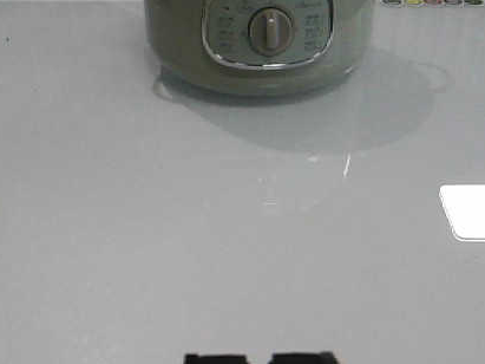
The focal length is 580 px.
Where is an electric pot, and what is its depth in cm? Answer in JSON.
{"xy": [237, 32], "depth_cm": 53.0}
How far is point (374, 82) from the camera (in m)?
0.642
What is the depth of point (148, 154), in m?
0.536
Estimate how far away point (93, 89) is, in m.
0.627
